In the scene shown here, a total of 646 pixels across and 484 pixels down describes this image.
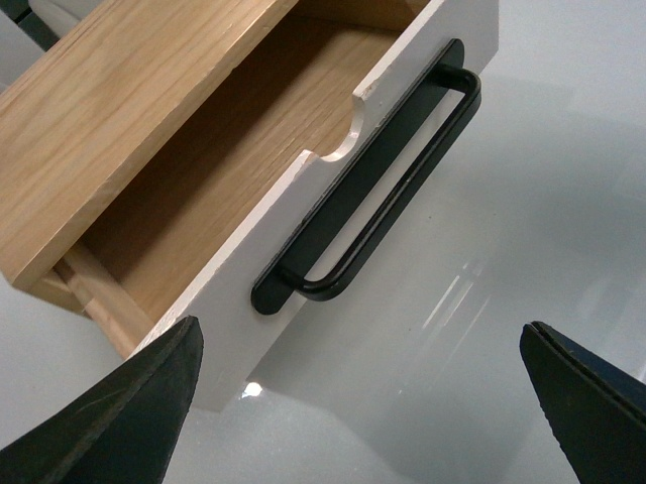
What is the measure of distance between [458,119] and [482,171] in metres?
0.200

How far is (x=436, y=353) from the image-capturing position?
13.16 inches

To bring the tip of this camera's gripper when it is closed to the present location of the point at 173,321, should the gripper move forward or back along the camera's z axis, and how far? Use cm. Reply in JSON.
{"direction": "forward", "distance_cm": 8.1}

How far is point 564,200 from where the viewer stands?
363mm

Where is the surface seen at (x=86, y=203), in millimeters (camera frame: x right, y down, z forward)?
(-136, -26, 230)

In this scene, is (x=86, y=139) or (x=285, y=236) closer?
(x=285, y=236)

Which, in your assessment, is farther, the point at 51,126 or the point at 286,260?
the point at 51,126

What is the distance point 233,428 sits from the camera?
1.182ft

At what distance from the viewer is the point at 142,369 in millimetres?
78

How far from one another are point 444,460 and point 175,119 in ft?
0.987

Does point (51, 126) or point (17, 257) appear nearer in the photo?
point (17, 257)

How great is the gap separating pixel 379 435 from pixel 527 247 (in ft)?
0.670

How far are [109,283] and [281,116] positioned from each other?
7.19 inches

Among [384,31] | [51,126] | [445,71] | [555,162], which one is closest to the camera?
[445,71]

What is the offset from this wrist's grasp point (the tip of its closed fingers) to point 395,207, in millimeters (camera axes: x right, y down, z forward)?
(29, -43, 110)

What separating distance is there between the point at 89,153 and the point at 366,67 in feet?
0.702

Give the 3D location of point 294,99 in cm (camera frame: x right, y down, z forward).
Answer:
(-2.3, -12.4, 33.4)

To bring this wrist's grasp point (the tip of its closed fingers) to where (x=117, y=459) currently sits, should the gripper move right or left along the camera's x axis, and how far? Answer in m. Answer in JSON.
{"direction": "left", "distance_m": 0.044}

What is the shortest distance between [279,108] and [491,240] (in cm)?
22.2

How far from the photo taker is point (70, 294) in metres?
0.243

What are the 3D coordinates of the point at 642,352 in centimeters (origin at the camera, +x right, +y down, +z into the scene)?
(22.8, 7.4, 28.4)

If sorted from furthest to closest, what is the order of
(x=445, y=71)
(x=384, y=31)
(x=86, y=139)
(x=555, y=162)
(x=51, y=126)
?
(x=555, y=162)
(x=384, y=31)
(x=51, y=126)
(x=86, y=139)
(x=445, y=71)

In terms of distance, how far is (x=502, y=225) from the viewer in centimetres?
37.1

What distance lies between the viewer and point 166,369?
0.082m

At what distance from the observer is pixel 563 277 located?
1.082 feet

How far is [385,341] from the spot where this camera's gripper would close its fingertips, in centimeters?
26.3

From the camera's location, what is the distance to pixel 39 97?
340mm
